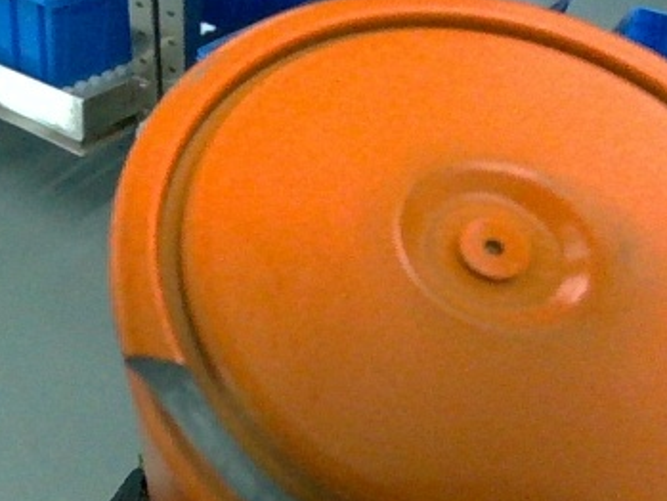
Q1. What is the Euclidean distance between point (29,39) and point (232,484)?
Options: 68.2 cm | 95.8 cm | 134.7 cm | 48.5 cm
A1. 134.7 cm

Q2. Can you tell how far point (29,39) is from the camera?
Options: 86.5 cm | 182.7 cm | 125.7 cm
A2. 125.7 cm

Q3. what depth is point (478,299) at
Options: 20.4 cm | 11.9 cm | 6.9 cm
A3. 6.9 cm

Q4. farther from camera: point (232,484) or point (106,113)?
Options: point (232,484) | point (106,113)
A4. point (106,113)

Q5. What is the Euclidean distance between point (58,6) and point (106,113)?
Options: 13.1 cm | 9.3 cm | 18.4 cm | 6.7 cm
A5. 18.4 cm

